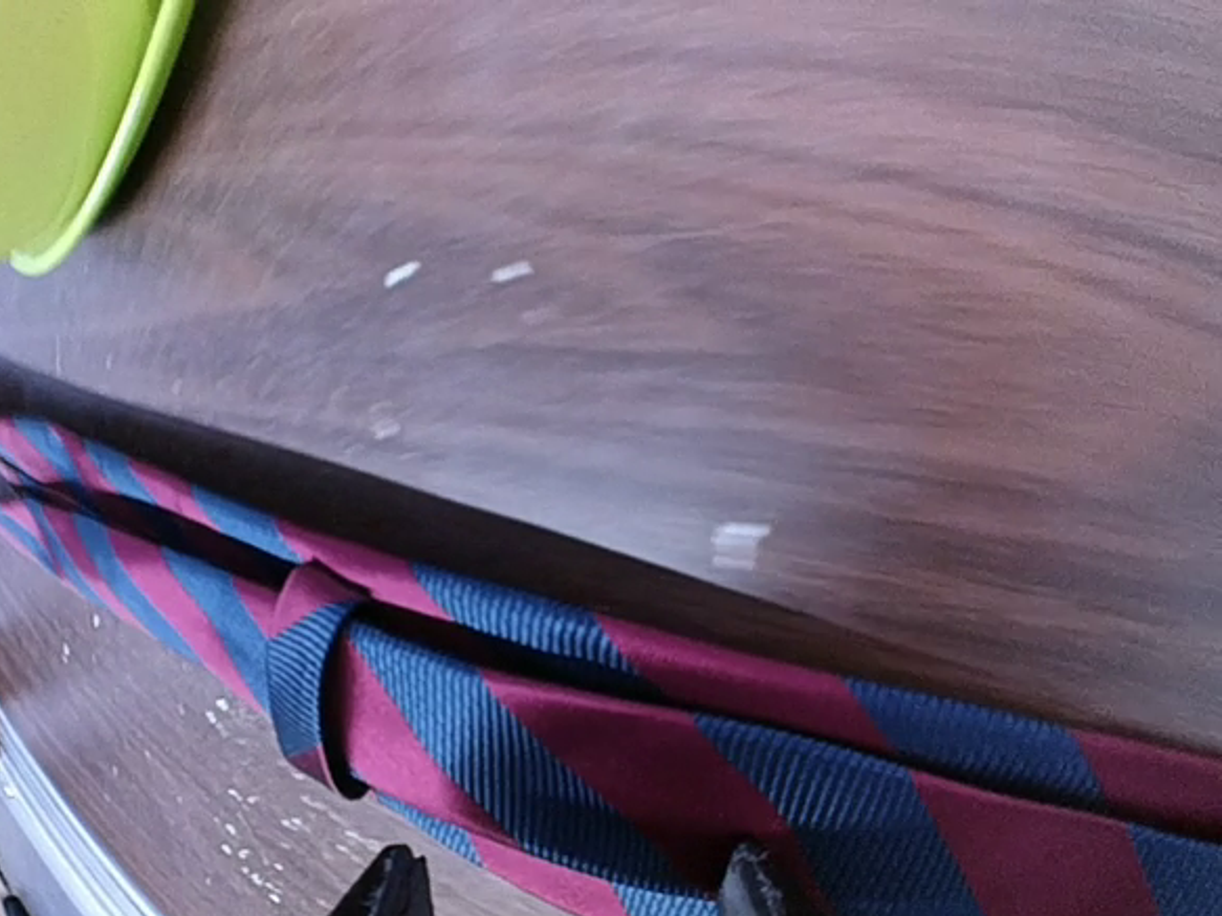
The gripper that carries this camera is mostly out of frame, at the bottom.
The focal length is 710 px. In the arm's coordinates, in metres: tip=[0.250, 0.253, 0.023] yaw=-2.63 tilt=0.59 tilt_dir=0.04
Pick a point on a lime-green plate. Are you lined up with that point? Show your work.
Lime-green plate: pixel (143, 103)
Going straight down, the gripper lands at: (584, 868)
Gap right in the image ≈ -0.103 m
Gap up in the image ≈ 0.136 m
Image right, in the arm's axes = (cos(yaw), sin(yaw)) = (cos(-2.63), sin(-2.63)) = (-0.872, -0.490)
Image up, in the arm's axes = (-sin(yaw), cos(yaw)) = (0.490, -0.872)
Move = gap right · image right + gap up · image up = -0.103 · (-0.872, -0.490) + 0.136 · (0.490, -0.872) = (0.156, -0.068) m
New position = tip + move = (0.250, 0.253) + (0.156, -0.068) = (0.406, 0.185) m
Distance to move = √(0.156² + (-0.068)²) = 0.170 m
Lined up (within 0.02 m)? 0.170 ≥ 0.02, so no
